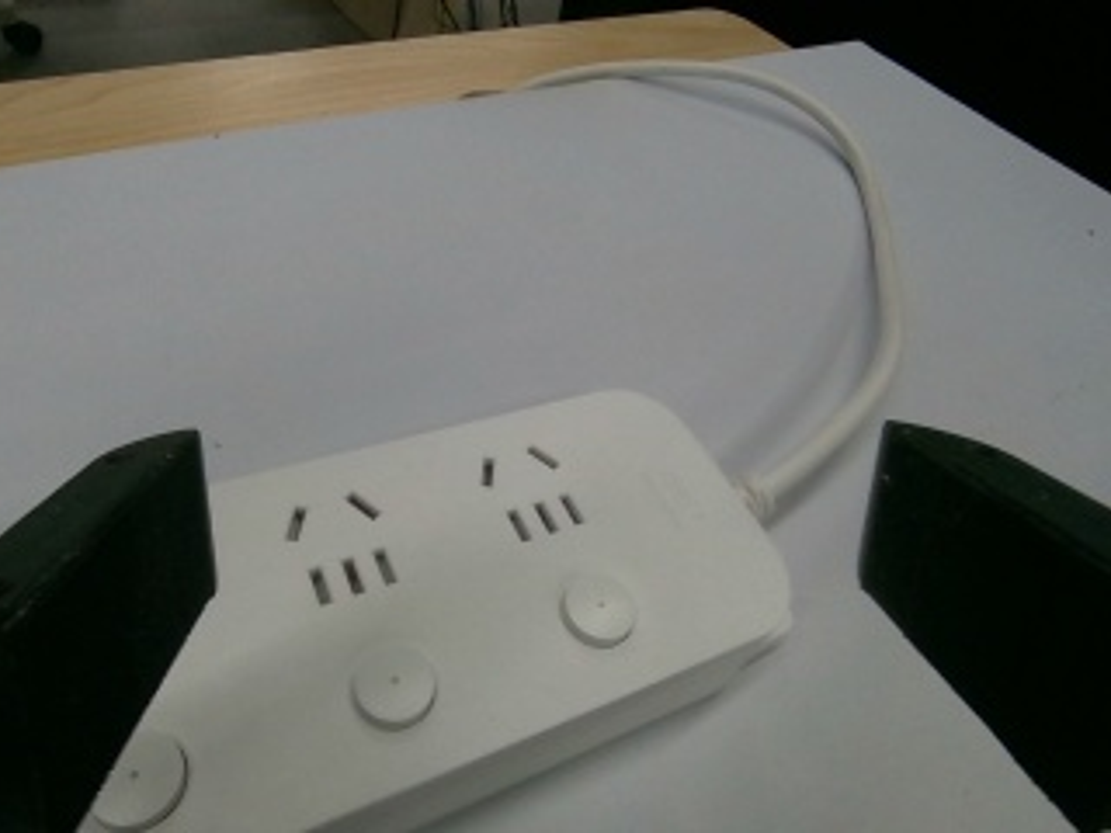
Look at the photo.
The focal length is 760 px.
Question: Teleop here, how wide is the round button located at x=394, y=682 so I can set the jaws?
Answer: 1.4 centimetres

